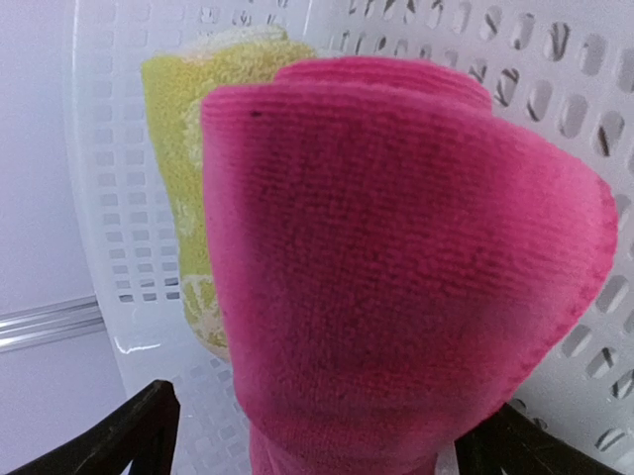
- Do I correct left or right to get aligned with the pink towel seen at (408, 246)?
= right
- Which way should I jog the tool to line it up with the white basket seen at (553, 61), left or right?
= right
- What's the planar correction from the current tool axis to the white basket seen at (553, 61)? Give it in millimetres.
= right: 59; up: 99
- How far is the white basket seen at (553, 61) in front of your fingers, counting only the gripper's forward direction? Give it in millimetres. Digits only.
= 12
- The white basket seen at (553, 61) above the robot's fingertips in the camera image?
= yes
